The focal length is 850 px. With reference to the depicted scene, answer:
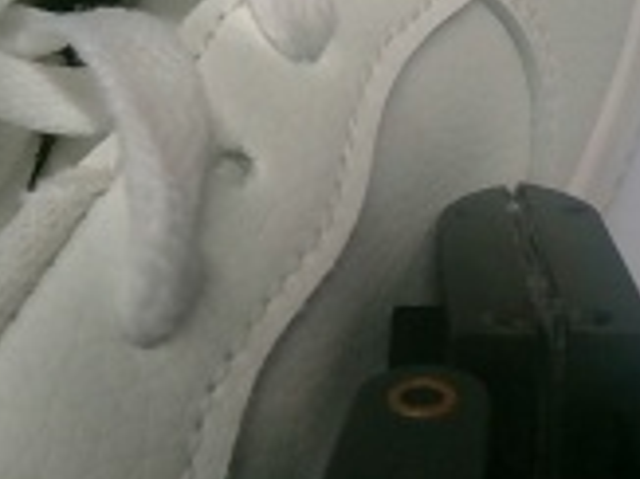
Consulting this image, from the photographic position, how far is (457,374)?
0.075 metres

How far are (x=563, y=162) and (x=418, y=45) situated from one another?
3.7 cm

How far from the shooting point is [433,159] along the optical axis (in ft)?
0.359

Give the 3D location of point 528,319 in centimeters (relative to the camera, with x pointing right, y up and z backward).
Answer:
(2.0, -0.8, -8.1)

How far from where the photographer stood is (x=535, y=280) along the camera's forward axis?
88 mm

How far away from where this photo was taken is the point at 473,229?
0.101 meters

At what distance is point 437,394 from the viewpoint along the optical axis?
7.4cm

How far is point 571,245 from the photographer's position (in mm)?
93

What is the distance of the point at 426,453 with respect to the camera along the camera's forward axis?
66mm

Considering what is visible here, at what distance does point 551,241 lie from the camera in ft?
0.309

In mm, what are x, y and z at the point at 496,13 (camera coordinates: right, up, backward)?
(25, 32, -117)

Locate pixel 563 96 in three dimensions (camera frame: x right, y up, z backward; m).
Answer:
(0.038, 0.022, -0.128)

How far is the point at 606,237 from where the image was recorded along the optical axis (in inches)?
3.70
